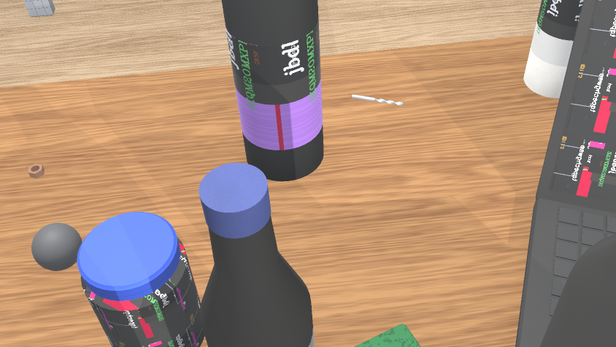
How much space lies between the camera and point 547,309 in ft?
1.58

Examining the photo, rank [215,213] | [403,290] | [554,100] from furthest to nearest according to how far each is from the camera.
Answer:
1. [554,100]
2. [403,290]
3. [215,213]

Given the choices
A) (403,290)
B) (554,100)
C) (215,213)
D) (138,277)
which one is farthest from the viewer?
(554,100)

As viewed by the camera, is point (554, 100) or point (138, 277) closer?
point (138, 277)

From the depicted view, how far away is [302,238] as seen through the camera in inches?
21.84

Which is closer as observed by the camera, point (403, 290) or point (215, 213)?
point (215, 213)

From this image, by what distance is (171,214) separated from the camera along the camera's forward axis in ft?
1.91

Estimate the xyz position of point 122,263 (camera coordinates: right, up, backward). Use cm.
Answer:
(-11.7, -5.7, -40.8)

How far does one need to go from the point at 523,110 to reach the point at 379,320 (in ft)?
0.96

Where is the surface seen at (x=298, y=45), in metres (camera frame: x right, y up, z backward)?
(-0.007, 0.100, -0.506)

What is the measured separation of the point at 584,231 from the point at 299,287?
0.30 meters

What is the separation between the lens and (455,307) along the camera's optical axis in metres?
0.50

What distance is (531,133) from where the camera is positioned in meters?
0.64

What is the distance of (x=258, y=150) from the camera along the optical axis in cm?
58.5

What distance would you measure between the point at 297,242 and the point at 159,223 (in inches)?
6.05

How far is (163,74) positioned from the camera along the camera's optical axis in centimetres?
73.3

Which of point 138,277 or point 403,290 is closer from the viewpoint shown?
point 138,277

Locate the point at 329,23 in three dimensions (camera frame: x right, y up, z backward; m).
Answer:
(0.072, 0.504, -2.168)

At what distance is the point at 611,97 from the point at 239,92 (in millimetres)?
304

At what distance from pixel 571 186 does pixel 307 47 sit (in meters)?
0.25

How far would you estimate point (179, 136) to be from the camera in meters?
0.66

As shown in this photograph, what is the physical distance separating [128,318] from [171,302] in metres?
0.03

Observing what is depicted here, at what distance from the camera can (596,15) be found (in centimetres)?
50.0
